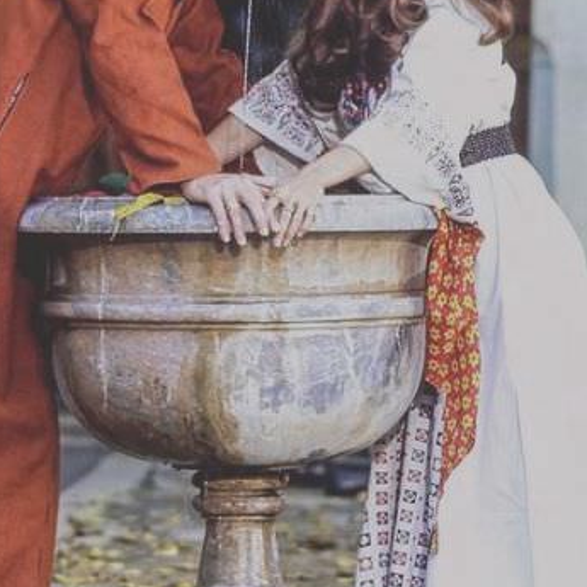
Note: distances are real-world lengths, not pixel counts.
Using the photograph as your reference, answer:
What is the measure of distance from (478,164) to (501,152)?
0.07m

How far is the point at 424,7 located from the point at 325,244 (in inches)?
20.0

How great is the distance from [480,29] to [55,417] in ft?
3.36

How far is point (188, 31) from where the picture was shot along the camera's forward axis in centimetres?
495

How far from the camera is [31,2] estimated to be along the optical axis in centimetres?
462

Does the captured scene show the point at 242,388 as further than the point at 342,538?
No

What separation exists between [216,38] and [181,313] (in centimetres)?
78

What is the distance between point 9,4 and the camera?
463cm

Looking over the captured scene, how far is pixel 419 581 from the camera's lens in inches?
189

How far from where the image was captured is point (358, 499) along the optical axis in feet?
33.9

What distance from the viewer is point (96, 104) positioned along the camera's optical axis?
466cm

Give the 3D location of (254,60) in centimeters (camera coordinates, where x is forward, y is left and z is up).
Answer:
(537, 8, 47)

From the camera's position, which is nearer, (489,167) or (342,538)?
(489,167)

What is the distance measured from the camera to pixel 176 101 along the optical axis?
4.44 metres

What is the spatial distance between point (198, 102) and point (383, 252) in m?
0.61

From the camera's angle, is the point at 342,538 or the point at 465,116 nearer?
the point at 465,116

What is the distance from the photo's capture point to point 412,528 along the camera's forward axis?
190 inches

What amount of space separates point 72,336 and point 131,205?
323 millimetres

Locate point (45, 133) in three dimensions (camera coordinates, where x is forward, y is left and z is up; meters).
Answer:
(4.63, 0.43, 0.28)

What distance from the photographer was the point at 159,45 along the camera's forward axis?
447 centimetres

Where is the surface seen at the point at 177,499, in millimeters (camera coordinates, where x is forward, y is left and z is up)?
(10058, 433, -769)
